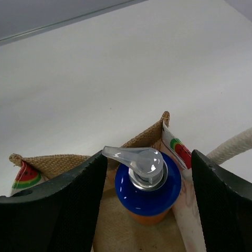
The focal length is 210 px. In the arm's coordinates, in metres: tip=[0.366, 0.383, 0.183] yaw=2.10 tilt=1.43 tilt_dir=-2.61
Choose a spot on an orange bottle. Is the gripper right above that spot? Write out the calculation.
Orange bottle: at (148, 184)
Going straight down, the gripper lands at: (148, 155)
Offset right in the picture ≈ 0.000 m
Offset up in the picture ≈ -0.017 m
Picture right, in the arm's axes = (cos(yaw), sin(yaw)) = (cos(2.10), sin(2.10)) = (-0.505, 0.863)
Picture up, in the arm's axes = (-sin(yaw), cos(yaw)) = (-0.863, -0.505)
Move = offset right * picture right + offset up * picture up = 0.000 * (-0.505, 0.863) + (-0.017) * (-0.863, -0.505) = (0.015, 0.009) m
Target = tip + move = (0.366, 0.383) + (0.015, 0.009) = (0.381, 0.392) m
Length of the move = sqrt(0.015^2 + 0.009^2) = 0.017 m
Lined up (within 0.02 m)? 0.017 < 0.02, so yes
